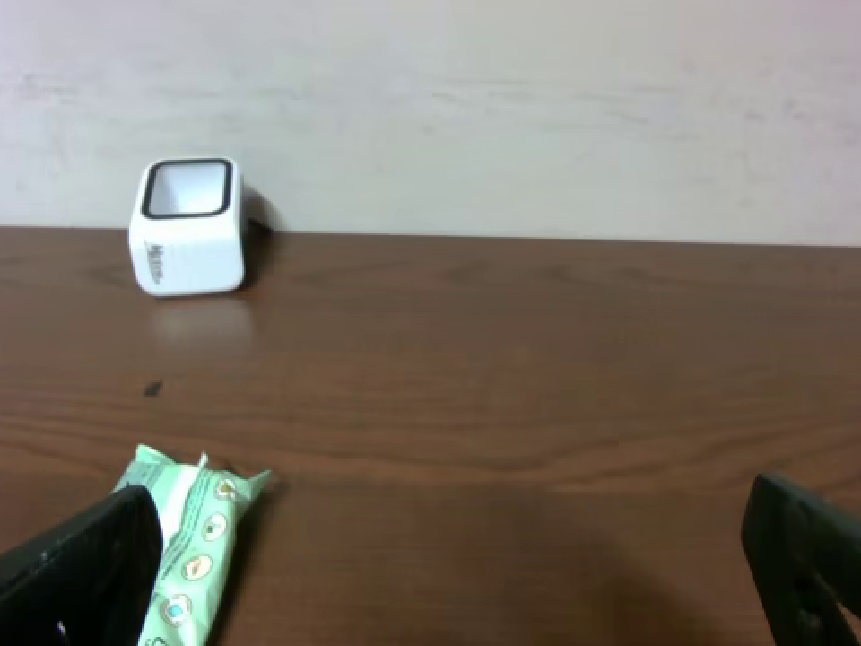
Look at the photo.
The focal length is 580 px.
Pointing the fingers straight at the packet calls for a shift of 10.8 centimeters to the left and 11.9 centimeters down.
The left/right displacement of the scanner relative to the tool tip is 19.9 centimeters to the left.
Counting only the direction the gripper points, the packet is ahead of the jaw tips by 11.5 centimeters.
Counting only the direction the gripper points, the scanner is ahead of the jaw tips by 37.1 centimeters.
